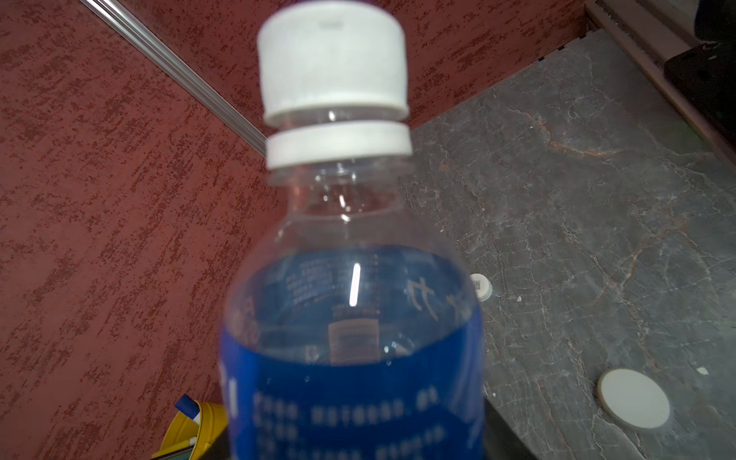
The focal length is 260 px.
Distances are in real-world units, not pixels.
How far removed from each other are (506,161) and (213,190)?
614mm

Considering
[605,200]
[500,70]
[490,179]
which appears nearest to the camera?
[605,200]

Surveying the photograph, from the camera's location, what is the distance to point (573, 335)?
0.801 feet

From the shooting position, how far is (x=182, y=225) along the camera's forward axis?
1.771 feet

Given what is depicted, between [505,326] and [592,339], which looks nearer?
[592,339]

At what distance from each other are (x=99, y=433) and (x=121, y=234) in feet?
0.938

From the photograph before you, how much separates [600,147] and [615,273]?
0.155 meters

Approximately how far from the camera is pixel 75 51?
18.62 inches

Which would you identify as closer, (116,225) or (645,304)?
(645,304)

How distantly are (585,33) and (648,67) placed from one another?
0.196 metres

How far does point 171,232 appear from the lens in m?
0.521

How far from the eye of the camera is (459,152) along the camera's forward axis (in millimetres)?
457

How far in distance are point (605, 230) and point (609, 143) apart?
11.3 cm

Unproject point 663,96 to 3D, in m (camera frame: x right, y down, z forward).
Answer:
(0.347, -0.144, 0.301)

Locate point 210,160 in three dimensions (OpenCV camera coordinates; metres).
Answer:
(-0.374, -0.153, 0.625)

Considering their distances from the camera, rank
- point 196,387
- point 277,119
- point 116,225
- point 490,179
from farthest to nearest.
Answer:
point 196,387 > point 116,225 > point 490,179 > point 277,119

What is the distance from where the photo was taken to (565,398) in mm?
227

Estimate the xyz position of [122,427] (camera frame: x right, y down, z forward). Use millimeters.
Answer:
(-377, 290, 401)

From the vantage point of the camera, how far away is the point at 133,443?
40.7 centimetres

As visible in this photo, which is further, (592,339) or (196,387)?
(196,387)

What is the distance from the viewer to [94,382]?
1.278ft

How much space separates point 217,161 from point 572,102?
0.714 m

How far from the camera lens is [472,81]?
560mm
